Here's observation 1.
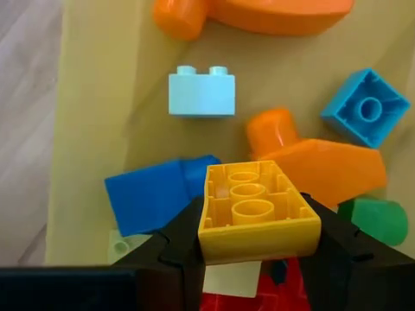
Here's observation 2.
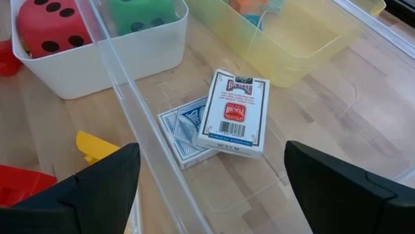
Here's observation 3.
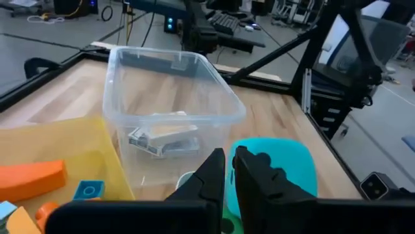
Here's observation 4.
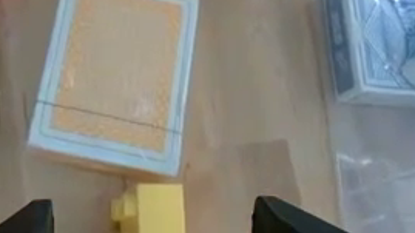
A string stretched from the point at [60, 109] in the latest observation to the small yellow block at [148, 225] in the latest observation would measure 6.1 centimeters.
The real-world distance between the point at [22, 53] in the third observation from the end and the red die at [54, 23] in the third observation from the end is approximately 4.7 centimeters.
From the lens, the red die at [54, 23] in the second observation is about 26.0 centimeters away.
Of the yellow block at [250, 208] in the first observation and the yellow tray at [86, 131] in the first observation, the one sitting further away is the yellow tray.
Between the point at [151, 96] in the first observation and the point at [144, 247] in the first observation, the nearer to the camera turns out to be the point at [144, 247] in the first observation.
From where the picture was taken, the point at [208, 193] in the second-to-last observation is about 6.1 centimeters away.
